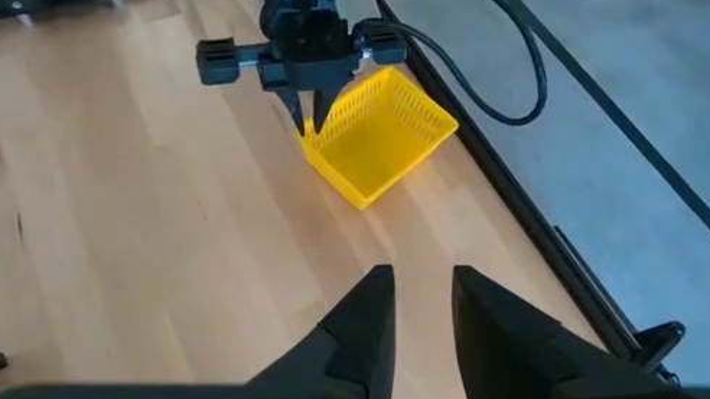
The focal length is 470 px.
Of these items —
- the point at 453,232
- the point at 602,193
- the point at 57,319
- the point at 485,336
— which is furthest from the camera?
the point at 602,193

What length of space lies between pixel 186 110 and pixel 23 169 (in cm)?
17.5

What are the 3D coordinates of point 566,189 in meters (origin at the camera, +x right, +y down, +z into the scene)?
(0.646, -0.031, 1.406)

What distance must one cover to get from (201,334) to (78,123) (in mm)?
281

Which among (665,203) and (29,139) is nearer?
(29,139)

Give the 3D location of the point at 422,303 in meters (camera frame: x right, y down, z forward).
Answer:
(0.070, 0.107, 0.478)

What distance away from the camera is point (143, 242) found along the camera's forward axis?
473 mm

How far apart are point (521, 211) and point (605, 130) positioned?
120.8 centimetres

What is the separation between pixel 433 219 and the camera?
1.729 ft

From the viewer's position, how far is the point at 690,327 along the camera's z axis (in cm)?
123.6

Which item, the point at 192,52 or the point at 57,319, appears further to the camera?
the point at 192,52

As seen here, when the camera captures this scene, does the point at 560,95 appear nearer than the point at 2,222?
No

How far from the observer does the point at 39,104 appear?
1.750 feet

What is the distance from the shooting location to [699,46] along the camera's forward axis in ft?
5.806

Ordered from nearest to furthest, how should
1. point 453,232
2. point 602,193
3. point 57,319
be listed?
point 57,319, point 453,232, point 602,193

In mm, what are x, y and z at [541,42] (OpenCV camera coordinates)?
(680, -571, 1691)

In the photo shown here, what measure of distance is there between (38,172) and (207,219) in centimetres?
18.1

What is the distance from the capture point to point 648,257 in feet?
4.352

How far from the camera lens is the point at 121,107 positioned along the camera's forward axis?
546 millimetres

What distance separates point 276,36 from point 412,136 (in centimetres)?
23.6

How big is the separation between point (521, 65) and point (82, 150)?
1473 mm

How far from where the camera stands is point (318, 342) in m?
0.069

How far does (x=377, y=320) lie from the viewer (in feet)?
0.253
